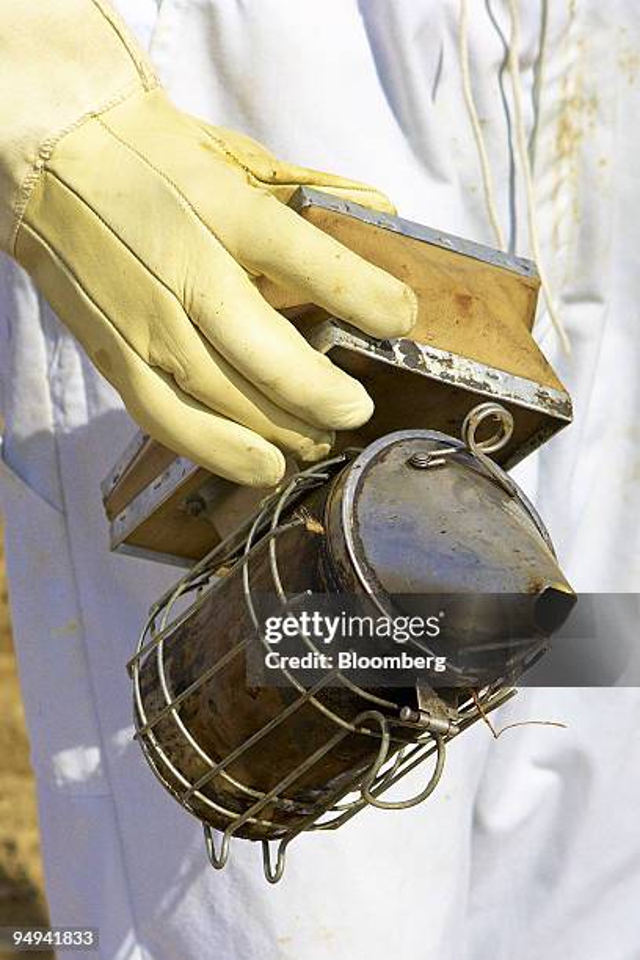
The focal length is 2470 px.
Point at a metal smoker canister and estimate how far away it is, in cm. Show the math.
Position in the image: (363, 559)
Edge pixels: (168, 788), (504, 474)
Size in pixels = √((504 - 168)² + (788 - 474)²) = 460 px
True size ≈ 19.4 cm
Depth = focal length · true size / size in pixels = 2470 · 19.4 / 460 = 104.2 cm
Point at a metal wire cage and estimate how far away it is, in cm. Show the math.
Position in the image: (289, 719)
Edge pixels: (198, 565), (345, 822)
Size in pixels = √((345 - 198)² + (822 - 565)²) = 296 px
True size ≈ 12.9 cm
Depth = focal length · true size / size in pixels = 2470 · 12.9 / 296 = 107.6 cm
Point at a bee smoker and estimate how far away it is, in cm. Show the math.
Position in the image: (358, 552)
Edge pixels: (212, 863), (504, 256)
Size in pixels = √((504 - 212)² + (863 - 256)²) = 674 px
True size ≈ 29.1 cm
Depth = focal length · true size / size in pixels = 2470 · 29.1 / 674 = 106.6 cm
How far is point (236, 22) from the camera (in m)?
1.25
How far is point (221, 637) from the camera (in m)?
1.07
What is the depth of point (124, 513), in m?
1.22
